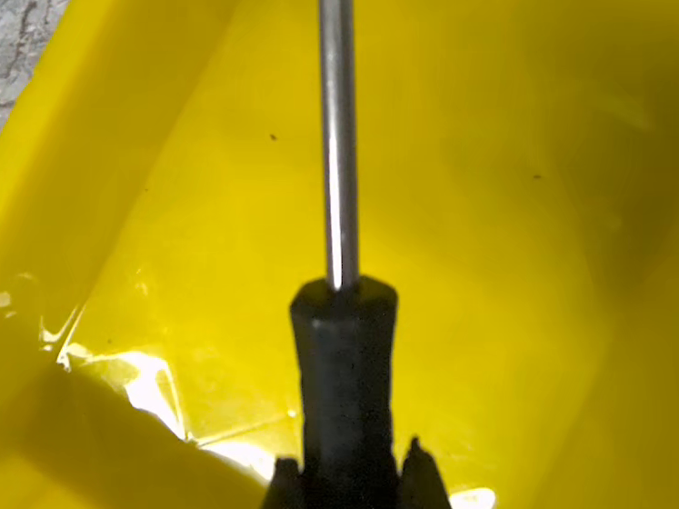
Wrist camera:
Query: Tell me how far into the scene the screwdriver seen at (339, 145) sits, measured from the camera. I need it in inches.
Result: The camera is 3.5 inches from the screwdriver seen at (339, 145).
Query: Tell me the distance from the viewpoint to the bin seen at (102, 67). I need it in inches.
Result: Maybe 6.1 inches.
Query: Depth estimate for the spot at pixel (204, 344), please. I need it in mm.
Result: It's roughly 221 millimeters from the lens.
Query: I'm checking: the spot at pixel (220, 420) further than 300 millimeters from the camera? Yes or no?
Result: No.
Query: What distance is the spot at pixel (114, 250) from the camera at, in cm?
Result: Its depth is about 22.3 centimeters.
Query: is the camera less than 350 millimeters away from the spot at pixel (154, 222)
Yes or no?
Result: Yes.
